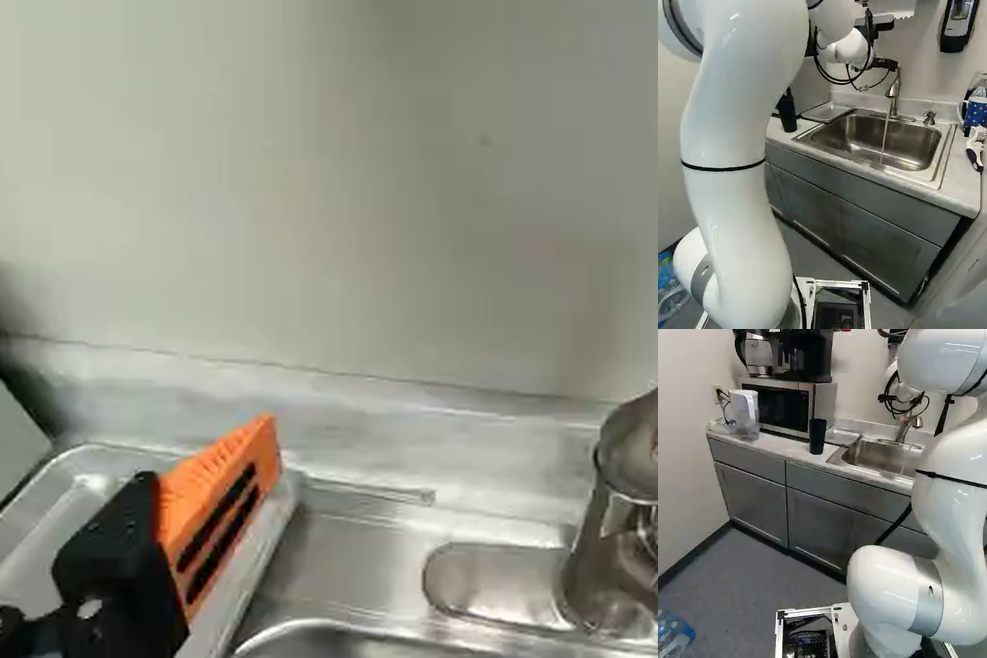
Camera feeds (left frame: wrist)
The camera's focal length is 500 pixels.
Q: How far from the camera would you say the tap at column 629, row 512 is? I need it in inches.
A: 9.3
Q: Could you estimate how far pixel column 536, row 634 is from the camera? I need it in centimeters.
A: 32.9
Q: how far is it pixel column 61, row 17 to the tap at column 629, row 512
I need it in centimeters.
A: 41.9
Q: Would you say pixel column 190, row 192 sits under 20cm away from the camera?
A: No
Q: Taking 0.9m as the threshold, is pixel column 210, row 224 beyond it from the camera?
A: No
